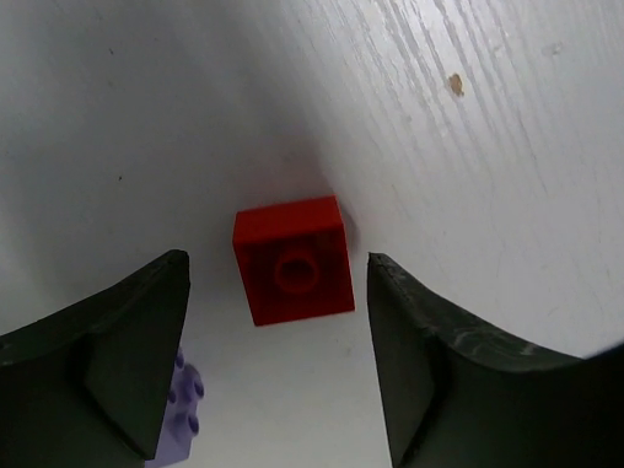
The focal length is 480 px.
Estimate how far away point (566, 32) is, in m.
0.14
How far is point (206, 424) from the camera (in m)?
0.20
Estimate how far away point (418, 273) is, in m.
0.17
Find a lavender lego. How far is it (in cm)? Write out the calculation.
Position in the image: (184, 415)
Edges: (166, 465), (195, 366)
Size in the image = sqrt((195 - 166)^2 + (465 - 366)^2) = 103 px
Real size ≈ 3.5 cm
Distance from the camera = focal length * real size / size in the image = 480 * 3.5 / 103 = 16.3 cm
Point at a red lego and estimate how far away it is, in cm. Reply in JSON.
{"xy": [294, 261], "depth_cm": 14.3}
